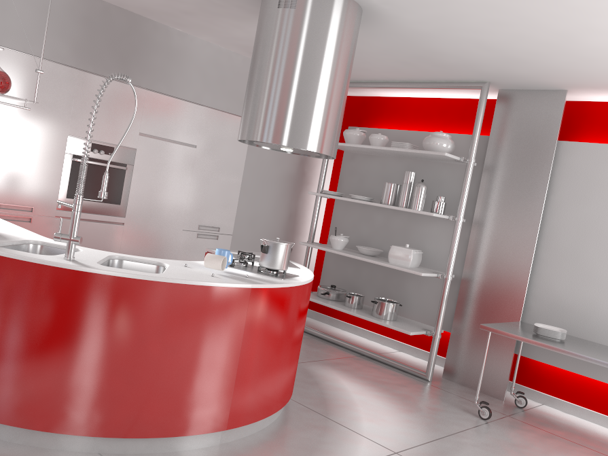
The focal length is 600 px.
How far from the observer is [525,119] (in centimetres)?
504

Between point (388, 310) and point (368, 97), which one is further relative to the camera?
point (368, 97)

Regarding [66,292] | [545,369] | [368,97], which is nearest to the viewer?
[66,292]

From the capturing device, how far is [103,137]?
497cm

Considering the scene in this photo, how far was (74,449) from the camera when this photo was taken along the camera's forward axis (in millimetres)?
2859

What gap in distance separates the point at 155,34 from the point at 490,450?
4.13 meters

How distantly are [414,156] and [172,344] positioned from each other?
3.33 metres

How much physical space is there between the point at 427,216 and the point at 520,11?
2602 millimetres

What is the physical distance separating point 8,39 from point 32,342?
8.47ft

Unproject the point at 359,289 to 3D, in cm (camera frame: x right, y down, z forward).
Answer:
(57, 63, 618)

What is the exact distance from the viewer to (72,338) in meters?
2.78

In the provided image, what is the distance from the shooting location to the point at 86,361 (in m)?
2.80

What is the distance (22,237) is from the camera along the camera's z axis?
3322 millimetres

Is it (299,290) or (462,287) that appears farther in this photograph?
(462,287)

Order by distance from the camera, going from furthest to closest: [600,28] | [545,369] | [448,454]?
[545,369]
[448,454]
[600,28]

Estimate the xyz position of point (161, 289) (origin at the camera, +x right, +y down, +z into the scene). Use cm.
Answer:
(-67, 29, 286)

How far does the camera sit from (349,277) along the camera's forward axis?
628cm

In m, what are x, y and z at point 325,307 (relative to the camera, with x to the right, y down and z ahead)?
(0.24, 0.91, 6.88)

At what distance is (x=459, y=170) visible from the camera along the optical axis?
18.1ft

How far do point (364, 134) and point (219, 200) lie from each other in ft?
5.12

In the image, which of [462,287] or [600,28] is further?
[462,287]

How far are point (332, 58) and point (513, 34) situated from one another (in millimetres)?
1157

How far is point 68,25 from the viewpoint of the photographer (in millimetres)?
4629
